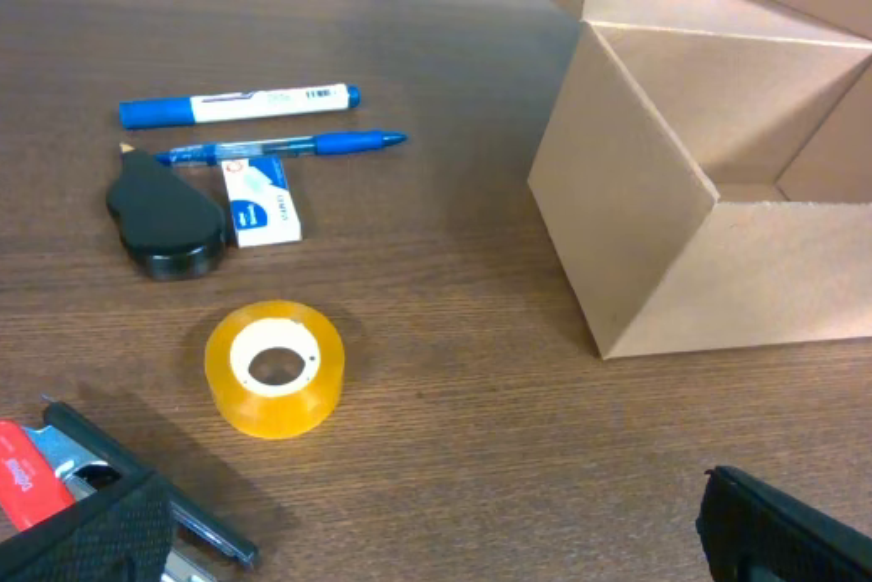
Q: How wide does the tape roll measure, in mm? Return JSON.
A: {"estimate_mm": 52}
Q: 13 mm of clearance, enough for the box located at (257, 185)? Return JSON.
A: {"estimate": false}
Q: What depth would a depth sensor at the camera report for the box located at (257, 185), in mm? Return JSON.
A: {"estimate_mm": 277}
